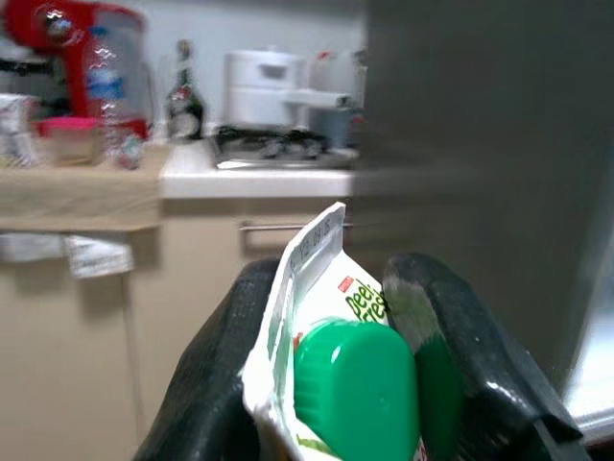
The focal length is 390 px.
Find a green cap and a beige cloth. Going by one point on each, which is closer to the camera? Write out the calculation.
Green cap: at (355, 369), depth ≈ 6.8 cm
Beige cloth: at (64, 199), depth ≈ 55.1 cm
Comparison: 6.8 < 55.1
Closer to the camera: green cap
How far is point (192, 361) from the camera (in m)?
0.063
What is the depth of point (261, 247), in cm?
69.3
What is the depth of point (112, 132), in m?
0.673
